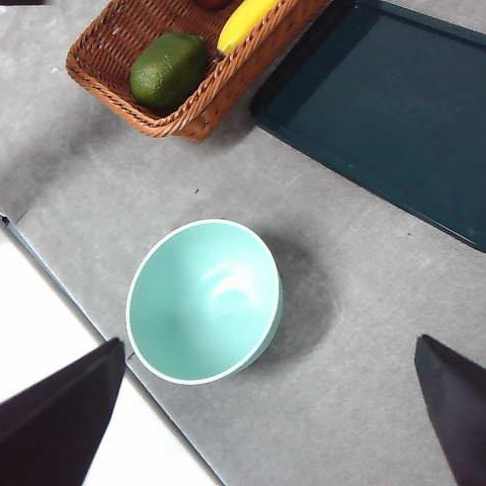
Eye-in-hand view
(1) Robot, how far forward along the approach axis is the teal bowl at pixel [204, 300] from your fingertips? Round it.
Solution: 23 cm
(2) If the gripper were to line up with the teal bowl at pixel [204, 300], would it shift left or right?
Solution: left
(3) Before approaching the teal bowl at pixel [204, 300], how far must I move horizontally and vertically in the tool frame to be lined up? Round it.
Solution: left 6 cm, down 11 cm
